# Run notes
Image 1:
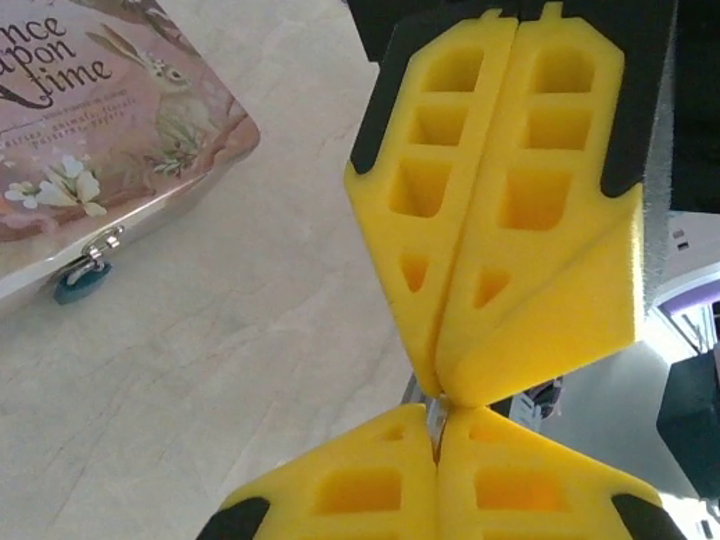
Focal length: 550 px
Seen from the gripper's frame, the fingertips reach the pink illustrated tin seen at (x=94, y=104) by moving 17.1 centimetres to the left, 1.0 centimetres up and 20.5 centimetres forward.
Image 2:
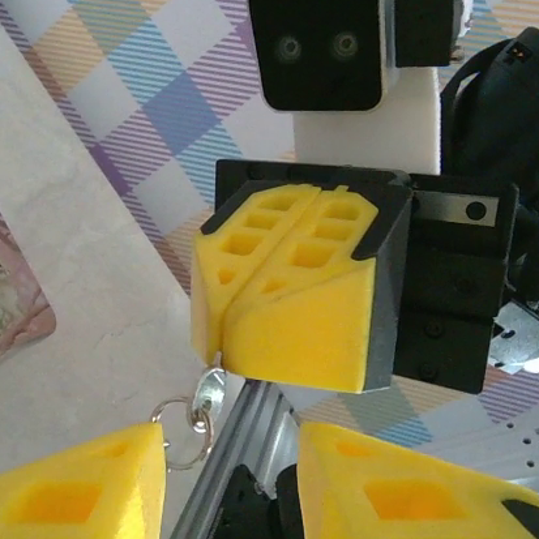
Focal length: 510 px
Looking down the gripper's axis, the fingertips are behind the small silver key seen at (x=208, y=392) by 1.8 centimetres.
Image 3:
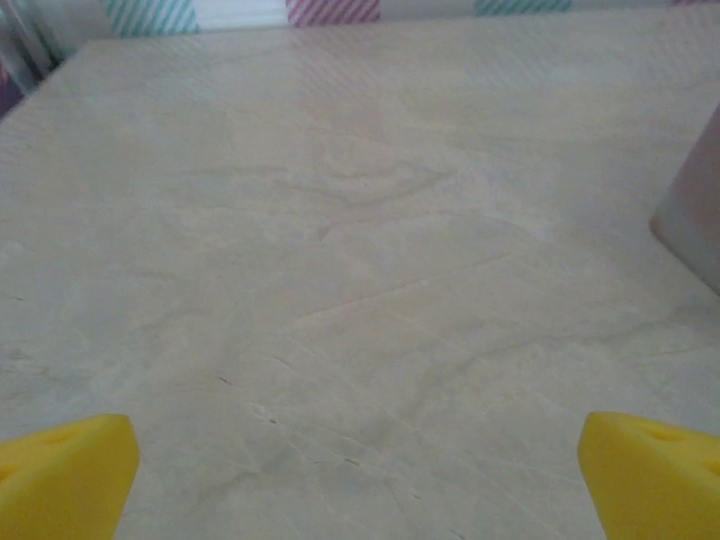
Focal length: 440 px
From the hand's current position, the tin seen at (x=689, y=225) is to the right.
